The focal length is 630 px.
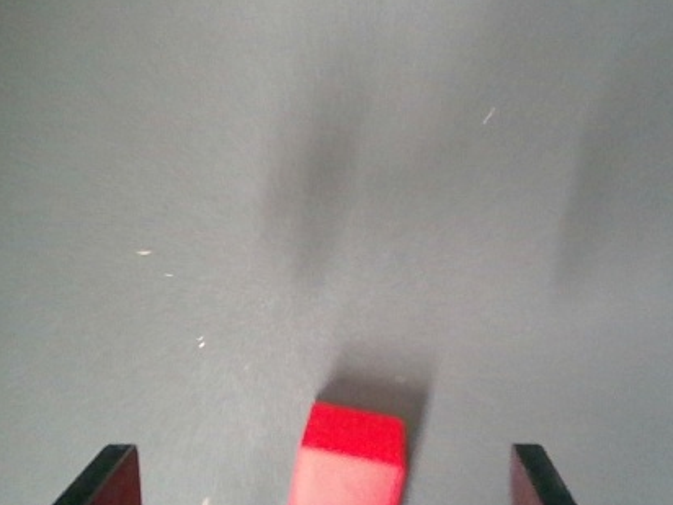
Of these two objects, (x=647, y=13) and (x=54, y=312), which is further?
(x=54, y=312)

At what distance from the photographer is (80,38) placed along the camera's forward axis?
9.25 inches

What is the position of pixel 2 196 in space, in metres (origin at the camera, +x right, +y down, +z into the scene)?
(-0.130, -0.022, 0.248)

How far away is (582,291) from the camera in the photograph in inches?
9.21

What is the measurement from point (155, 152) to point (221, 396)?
0.324 ft

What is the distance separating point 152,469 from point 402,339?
117 mm

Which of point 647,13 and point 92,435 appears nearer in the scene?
point 647,13

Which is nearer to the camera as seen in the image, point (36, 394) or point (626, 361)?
point (626, 361)

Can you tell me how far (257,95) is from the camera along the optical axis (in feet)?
0.77

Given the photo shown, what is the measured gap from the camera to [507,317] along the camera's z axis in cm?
23.8

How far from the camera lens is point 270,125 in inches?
9.24

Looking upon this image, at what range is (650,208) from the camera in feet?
0.74

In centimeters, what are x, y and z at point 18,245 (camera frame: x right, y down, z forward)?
(-12.5, -0.3, 25.1)

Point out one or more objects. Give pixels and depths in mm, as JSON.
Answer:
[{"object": "red cube", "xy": [350, 496], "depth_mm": 217}]

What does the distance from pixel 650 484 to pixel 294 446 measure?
140 millimetres

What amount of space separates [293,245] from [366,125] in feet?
0.17

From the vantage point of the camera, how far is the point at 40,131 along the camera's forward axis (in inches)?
9.53

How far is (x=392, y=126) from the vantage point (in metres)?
0.23
